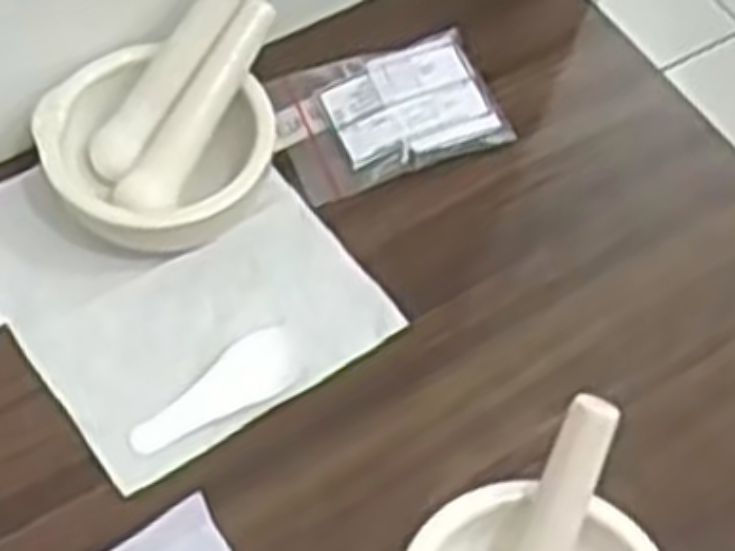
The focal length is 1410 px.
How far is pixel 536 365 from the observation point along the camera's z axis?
1.930ft

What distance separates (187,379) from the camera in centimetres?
58.3

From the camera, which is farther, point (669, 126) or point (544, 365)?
point (669, 126)

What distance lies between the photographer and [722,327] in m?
0.616

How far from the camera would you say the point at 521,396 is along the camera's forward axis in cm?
57.4

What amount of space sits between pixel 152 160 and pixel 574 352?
199 millimetres

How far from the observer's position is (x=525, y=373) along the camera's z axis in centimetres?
58.4

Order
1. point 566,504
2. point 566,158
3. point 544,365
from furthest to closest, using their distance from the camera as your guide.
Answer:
point 566,158 → point 544,365 → point 566,504

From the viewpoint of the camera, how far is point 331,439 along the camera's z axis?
0.565 m

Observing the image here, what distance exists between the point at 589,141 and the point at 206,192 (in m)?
0.184

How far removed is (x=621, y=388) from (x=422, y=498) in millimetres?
102

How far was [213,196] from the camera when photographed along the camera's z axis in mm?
599

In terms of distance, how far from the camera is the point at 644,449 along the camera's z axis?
573mm

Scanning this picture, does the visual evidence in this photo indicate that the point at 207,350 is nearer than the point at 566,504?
No

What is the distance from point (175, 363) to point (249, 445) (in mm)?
51

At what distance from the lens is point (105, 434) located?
0.572m

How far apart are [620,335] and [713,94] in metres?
1.309

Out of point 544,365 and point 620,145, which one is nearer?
point 544,365

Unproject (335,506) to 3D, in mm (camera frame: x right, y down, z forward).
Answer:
(-13, 90, 551)

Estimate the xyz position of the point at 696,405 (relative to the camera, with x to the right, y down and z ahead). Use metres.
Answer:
(0.138, 0.055, 0.594)

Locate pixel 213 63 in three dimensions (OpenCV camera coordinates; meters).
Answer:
(-0.067, -0.092, 0.613)

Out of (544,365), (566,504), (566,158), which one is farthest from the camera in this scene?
(566,158)

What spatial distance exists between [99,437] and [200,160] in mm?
127
